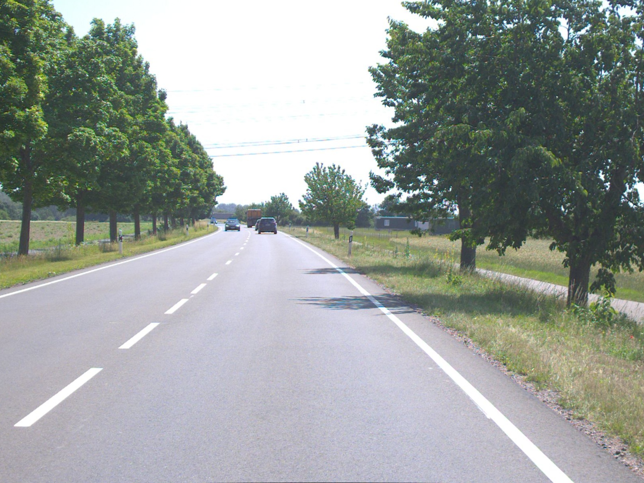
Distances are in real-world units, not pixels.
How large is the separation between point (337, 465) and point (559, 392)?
4349 mm

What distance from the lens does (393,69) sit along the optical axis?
4278 cm

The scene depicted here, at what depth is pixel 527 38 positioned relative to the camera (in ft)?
86.5

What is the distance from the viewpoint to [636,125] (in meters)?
25.6

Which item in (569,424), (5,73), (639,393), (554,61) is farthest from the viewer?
(5,73)

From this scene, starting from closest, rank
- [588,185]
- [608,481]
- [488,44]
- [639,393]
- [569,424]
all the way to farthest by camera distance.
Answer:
[608,481], [569,424], [639,393], [588,185], [488,44]

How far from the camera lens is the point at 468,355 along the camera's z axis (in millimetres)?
15410

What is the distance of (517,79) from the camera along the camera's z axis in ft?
84.2

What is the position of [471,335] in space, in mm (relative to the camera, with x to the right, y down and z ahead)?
(1977, 1226, 18188)

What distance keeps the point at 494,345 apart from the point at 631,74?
10.5m

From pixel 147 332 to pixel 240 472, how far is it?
9.89 metres

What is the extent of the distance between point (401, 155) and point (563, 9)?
18644 millimetres

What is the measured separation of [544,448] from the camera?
927cm

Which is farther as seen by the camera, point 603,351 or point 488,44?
point 488,44

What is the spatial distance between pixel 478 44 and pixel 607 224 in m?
4.73

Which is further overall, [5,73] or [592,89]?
[5,73]

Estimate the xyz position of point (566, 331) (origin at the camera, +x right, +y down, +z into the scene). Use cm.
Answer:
(350, 128, 1981)

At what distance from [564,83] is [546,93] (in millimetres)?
409

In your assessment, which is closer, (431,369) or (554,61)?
(431,369)

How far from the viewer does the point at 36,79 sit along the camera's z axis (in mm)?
33930

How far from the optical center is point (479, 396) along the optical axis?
11.9m

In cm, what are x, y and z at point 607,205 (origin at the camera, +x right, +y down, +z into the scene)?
(524, -66, 2527)

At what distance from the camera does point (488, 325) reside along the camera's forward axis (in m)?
19.4
